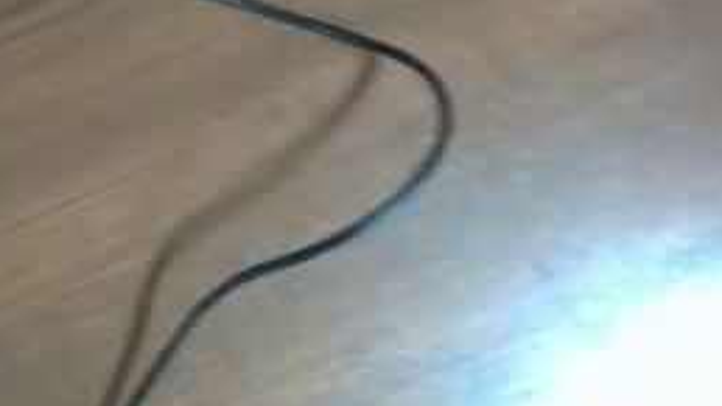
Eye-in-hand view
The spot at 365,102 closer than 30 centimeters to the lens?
Nope
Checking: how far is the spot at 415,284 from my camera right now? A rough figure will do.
About 39 centimeters from the camera.
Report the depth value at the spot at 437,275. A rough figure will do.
About 39 centimeters from the camera.
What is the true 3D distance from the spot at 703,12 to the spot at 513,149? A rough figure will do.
I get 10 centimeters.
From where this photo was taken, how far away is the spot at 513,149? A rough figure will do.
The spot at 513,149 sits about 40 centimeters away.
